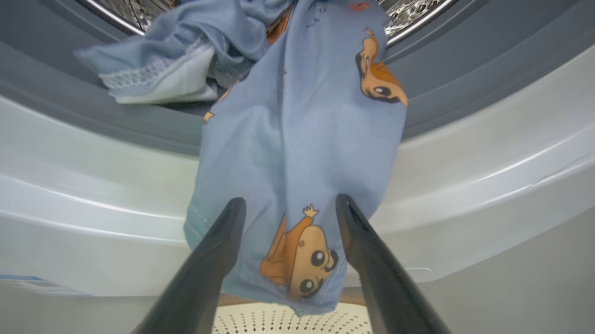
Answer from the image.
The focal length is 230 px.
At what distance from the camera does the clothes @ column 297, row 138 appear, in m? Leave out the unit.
0.095

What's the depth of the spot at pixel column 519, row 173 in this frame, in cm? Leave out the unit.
14.1

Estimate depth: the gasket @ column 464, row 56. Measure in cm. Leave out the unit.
11.3

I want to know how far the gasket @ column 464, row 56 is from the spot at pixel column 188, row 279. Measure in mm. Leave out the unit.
155

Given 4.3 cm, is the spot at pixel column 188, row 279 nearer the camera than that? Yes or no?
No.

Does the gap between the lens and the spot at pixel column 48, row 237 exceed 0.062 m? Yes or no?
Yes.

